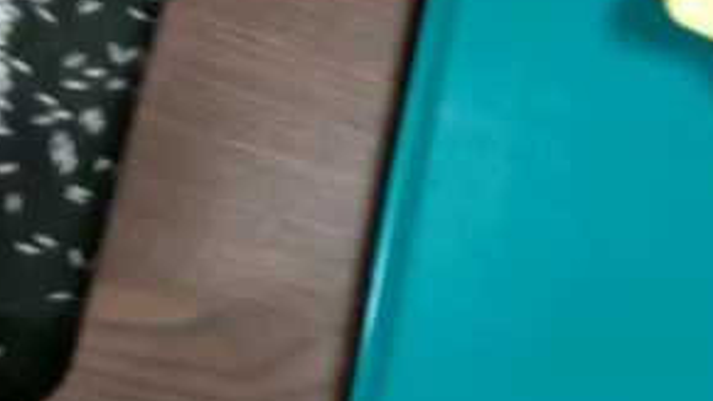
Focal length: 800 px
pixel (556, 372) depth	328 millimeters.
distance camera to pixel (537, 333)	327 millimeters.
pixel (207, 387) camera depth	303 millimeters.
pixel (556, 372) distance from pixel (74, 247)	197 millimeters.
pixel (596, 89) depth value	333 millimeters.
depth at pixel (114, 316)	298 millimeters.
